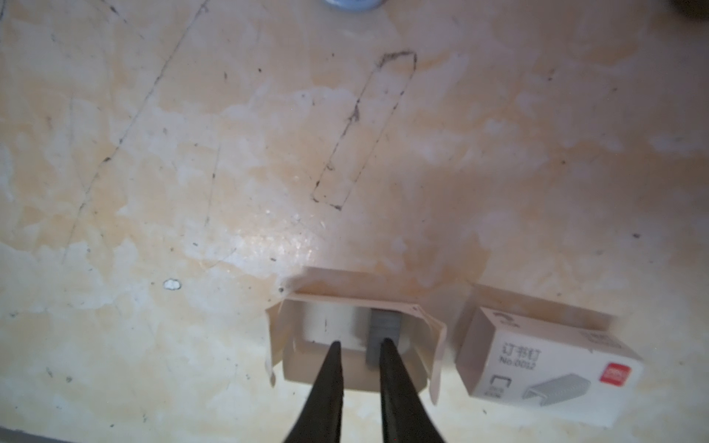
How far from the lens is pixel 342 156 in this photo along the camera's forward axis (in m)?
0.090

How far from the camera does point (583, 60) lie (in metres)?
0.078

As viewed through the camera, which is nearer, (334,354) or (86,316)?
(334,354)

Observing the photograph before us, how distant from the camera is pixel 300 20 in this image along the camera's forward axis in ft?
0.264

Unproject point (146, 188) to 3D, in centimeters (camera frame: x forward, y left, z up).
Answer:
(9.9, 8.5, 1.1)

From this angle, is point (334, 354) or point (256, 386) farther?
point (256, 386)

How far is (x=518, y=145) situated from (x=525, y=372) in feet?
0.248

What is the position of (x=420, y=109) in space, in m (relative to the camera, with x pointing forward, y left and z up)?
(0.085, -0.021, 0.034)

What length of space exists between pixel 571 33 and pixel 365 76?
0.065 m

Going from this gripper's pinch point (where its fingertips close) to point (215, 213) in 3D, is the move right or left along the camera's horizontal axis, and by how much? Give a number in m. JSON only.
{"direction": "left", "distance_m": 0.057}

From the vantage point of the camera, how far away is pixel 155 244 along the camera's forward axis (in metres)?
0.105

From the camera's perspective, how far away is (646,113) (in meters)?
0.081

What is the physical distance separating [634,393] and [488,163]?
0.387 ft

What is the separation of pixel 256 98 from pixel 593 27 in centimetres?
11.0

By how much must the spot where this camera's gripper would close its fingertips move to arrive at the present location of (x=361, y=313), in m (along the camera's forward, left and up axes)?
(0.010, -0.002, 0.012)

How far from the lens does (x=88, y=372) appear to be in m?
0.125

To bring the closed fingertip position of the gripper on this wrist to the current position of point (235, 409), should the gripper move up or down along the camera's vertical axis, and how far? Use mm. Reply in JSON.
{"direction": "down", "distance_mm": 41}

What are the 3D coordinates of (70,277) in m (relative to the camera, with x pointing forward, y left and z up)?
(0.112, 0.130, -0.025)

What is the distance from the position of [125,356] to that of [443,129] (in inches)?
6.87

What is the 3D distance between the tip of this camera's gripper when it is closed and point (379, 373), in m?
0.017

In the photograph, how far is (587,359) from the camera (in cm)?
8.7

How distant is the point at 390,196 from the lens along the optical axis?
0.305 feet

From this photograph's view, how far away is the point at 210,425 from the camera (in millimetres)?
129
